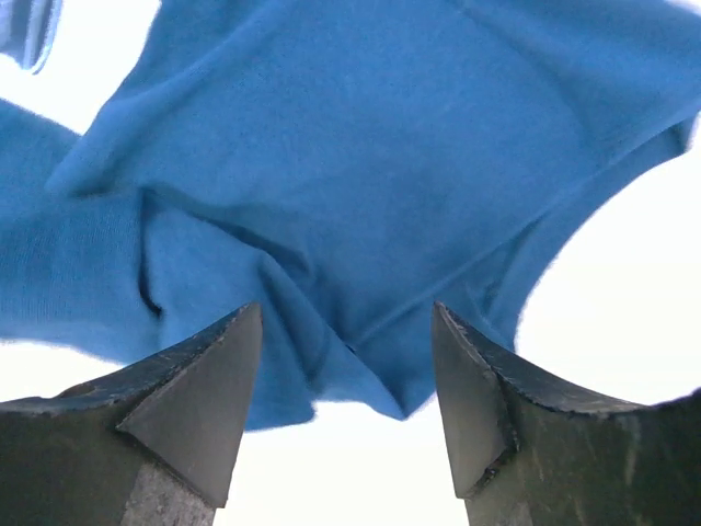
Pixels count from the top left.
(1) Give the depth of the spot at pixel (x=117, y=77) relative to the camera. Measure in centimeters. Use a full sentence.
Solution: The distance between the lens and the spot at pixel (x=117, y=77) is 16.5 cm.
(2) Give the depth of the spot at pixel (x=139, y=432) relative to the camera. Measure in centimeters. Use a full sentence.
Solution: The distance between the lens and the spot at pixel (x=139, y=432) is 6.9 cm.
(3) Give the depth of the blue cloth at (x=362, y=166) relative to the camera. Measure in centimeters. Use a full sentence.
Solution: The distance between the lens and the blue cloth at (x=362, y=166) is 19.1 cm.
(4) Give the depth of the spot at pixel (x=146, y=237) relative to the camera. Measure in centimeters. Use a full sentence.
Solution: The distance between the lens and the spot at pixel (x=146, y=237) is 17.2 cm.
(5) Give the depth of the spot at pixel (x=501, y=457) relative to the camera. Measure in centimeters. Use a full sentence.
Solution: The distance between the lens and the spot at pixel (x=501, y=457) is 7.3 cm.
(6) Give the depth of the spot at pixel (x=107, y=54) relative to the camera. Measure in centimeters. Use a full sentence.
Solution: The distance between the lens and the spot at pixel (x=107, y=54) is 16.1 cm.
